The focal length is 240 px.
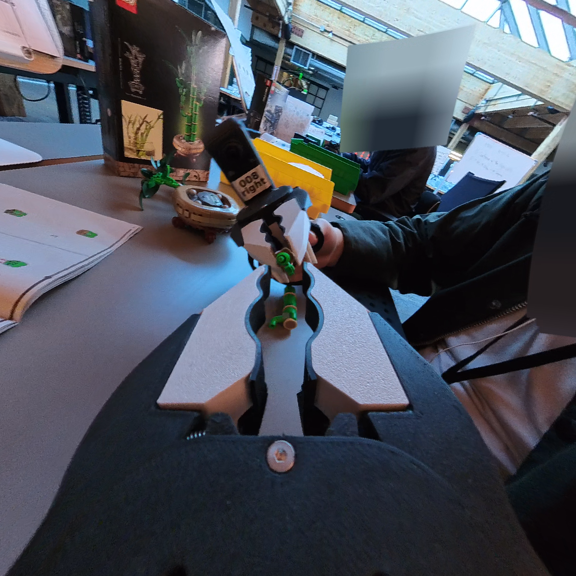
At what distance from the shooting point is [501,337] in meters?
0.287

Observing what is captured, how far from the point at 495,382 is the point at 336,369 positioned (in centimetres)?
31.0

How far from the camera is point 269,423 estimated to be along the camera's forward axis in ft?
0.639

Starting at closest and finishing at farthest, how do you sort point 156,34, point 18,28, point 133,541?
point 133,541
point 18,28
point 156,34

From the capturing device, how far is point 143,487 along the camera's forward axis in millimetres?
46

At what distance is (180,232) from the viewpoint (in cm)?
37.0

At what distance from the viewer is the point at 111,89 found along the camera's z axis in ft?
1.218

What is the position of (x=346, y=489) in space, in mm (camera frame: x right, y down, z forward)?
(11, 38, 45)

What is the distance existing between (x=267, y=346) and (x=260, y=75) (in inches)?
52.44

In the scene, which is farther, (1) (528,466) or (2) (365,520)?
(1) (528,466)

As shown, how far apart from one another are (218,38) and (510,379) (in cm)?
67.7

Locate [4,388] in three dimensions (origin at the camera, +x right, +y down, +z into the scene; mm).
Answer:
(-180, 64, 153)

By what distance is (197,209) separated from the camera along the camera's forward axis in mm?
332

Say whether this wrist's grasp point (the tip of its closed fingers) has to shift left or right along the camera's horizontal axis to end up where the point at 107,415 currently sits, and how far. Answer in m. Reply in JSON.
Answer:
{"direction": "left", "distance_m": 0.045}

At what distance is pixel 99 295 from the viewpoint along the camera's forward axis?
0.232 metres

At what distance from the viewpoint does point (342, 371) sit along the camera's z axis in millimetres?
72

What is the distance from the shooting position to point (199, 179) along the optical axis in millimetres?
557

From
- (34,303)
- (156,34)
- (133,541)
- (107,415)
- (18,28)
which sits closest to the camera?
(133,541)

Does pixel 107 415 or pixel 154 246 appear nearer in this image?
pixel 107 415

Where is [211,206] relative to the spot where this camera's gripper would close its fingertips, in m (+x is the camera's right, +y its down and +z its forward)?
(-0.112, -0.106, 0.203)

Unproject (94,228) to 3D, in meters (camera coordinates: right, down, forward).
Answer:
(-0.244, -0.075, 0.305)

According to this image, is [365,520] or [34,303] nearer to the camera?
[365,520]

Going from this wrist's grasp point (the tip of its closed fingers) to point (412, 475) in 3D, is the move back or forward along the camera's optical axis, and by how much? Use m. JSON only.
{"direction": "back", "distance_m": 0.105}

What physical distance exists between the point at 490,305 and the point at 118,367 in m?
0.423

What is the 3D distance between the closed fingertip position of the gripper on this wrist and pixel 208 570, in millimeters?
130
